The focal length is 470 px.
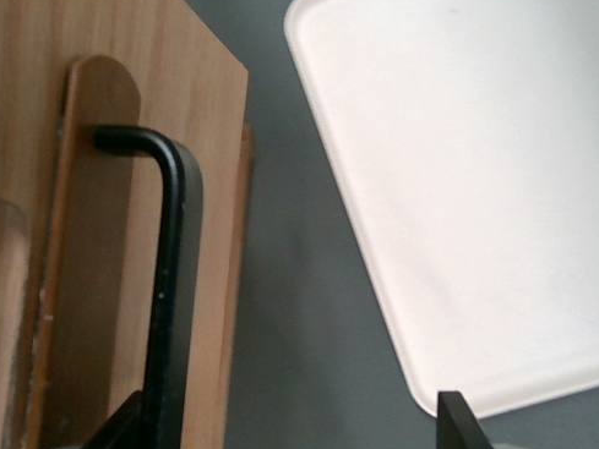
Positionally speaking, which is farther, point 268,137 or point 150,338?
point 268,137

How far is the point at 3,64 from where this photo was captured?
128mm

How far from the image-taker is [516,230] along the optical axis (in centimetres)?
36.8

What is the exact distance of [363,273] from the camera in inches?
15.82

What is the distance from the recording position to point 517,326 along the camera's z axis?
36.1 centimetres

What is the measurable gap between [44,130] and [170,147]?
35 millimetres

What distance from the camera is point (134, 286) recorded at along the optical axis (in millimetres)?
173

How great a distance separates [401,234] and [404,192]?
0.035 m

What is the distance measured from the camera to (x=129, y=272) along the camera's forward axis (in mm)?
170

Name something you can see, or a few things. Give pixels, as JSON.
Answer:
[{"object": "thin black wire handle", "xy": [170, 311]}]

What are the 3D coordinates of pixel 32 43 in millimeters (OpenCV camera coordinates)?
(-74, -50, 135)

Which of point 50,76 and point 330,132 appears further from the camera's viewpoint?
point 330,132

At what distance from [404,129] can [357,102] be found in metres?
0.049

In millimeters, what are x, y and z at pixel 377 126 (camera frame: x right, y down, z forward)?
(68, -85, 407)

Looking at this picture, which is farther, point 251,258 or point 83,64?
point 251,258

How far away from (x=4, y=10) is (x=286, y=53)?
1.097 feet

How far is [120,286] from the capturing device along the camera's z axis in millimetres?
166

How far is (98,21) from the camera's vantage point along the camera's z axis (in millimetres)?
160
